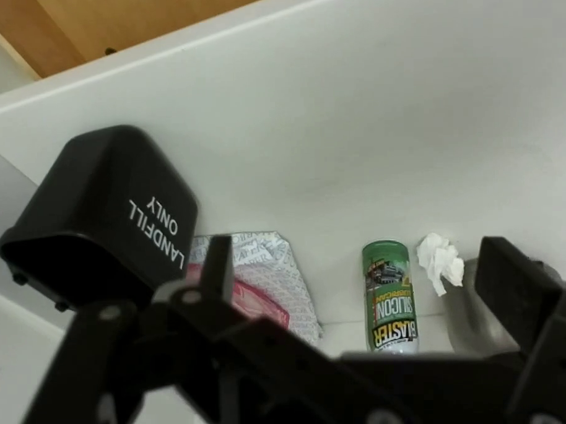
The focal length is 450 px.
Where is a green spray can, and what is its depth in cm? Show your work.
Position in the image: (389, 281)
Endpoints: (365, 298), (413, 295)
Apparent span = √((413 − 365)² + (298 − 295)²) = 48 px
Real span ≈ 6.2 cm
Distance = focal length × real span / apparent span = 450 × 6.2 / 48 = 58.1 cm
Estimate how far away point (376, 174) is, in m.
0.538
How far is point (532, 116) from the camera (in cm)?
45.3
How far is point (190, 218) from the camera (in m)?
0.552
